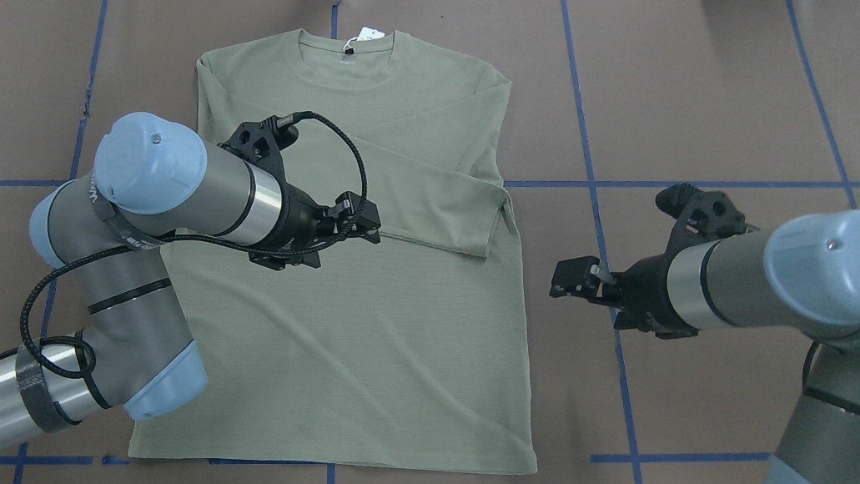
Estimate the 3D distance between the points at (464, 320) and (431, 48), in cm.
47.1
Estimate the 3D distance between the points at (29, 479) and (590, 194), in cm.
87.9
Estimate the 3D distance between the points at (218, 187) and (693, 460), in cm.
70.6
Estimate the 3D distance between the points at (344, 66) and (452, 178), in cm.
27.5
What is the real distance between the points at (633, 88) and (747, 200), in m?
0.250
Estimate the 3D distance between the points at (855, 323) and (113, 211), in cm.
56.9
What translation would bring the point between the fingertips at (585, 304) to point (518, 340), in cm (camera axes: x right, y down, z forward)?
-4.9, 5.9, 11.0
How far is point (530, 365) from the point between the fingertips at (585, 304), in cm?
13.9
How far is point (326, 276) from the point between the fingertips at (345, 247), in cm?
14.4
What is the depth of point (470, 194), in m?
0.868
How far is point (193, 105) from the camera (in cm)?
94.1
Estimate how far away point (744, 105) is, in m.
0.957
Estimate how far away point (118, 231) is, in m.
0.485
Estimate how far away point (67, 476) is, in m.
0.744
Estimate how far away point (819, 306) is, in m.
0.405
